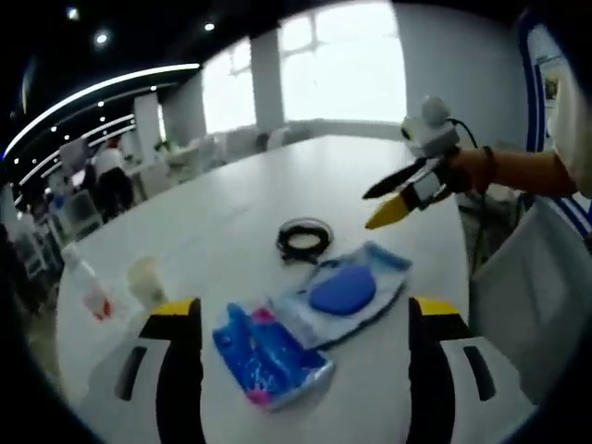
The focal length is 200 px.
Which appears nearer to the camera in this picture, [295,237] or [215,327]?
[215,327]

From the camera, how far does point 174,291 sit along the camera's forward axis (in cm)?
28.1

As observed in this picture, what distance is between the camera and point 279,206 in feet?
1.783

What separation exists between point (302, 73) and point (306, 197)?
247.5cm

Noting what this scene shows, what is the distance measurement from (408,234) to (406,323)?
22.0 cm

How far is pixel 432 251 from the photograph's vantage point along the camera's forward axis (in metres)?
0.324

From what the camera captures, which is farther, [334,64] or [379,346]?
[334,64]

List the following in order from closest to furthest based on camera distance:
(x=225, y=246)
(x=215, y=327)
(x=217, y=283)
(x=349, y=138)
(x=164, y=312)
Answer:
(x=164, y=312) → (x=215, y=327) → (x=217, y=283) → (x=225, y=246) → (x=349, y=138)

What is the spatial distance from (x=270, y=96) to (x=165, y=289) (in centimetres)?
305.7

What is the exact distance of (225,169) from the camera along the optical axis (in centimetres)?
101.5

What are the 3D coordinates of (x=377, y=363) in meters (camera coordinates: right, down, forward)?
(0.085, 0.170, 0.169)

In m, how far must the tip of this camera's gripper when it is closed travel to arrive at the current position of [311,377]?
0.107

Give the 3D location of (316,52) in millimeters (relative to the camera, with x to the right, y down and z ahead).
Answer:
(167, -2156, 1900)

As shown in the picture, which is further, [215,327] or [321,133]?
[321,133]

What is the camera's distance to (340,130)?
7.524 feet

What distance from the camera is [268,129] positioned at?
9.357ft

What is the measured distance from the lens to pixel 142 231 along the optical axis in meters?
0.477

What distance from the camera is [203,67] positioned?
9.906 ft

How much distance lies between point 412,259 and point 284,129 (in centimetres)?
147.9

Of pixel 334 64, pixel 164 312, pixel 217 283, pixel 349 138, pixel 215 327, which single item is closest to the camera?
pixel 164 312

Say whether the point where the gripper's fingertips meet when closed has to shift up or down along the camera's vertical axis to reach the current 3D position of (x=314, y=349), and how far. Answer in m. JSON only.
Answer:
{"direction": "down", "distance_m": 0.101}

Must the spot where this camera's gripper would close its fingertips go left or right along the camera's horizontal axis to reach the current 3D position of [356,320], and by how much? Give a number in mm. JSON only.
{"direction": "right", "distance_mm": 69}

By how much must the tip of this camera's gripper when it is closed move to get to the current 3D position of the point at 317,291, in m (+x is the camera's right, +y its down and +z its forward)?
(0.022, 0.058, 0.147)

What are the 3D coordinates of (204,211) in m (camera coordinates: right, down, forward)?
(-0.310, -0.018, 0.560)

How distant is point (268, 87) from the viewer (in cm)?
252.0

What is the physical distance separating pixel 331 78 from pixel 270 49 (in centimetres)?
119.3

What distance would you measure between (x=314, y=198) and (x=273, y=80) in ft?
9.100
